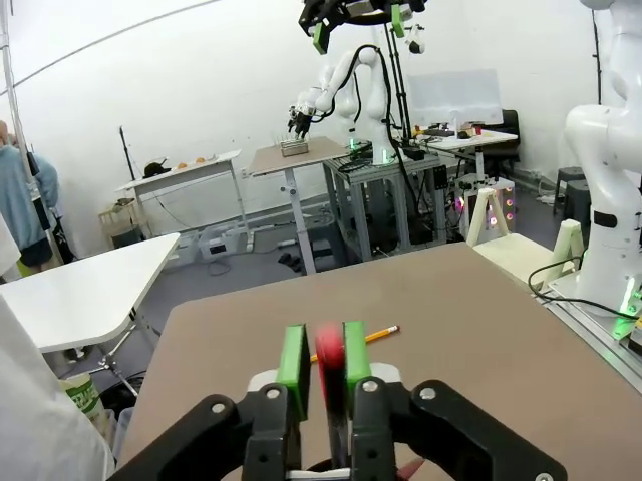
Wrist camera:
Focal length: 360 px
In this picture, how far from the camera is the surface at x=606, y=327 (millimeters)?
548 millimeters
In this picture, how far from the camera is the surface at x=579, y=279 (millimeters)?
640 millimeters
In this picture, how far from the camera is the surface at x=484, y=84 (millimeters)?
1991 millimeters
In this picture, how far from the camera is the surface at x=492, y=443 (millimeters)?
78 millimeters
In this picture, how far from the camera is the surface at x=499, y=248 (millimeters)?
1081 millimeters
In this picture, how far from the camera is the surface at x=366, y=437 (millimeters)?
86 millimeters
